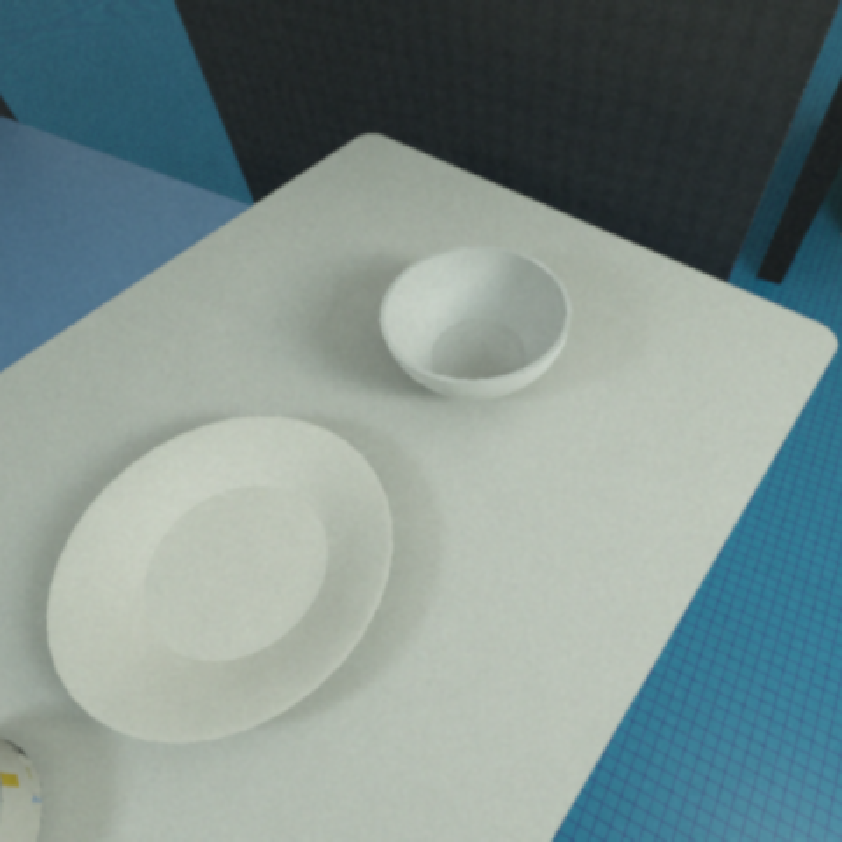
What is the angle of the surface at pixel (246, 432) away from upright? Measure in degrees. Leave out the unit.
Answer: 64
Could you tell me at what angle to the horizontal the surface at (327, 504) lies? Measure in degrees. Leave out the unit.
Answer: 25
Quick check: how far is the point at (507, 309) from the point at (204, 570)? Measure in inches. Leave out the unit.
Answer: 9.6
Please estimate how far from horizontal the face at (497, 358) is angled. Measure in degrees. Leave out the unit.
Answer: 0
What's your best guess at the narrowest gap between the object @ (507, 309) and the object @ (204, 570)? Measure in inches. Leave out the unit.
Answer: 2.1
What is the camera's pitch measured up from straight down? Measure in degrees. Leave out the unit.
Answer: 35
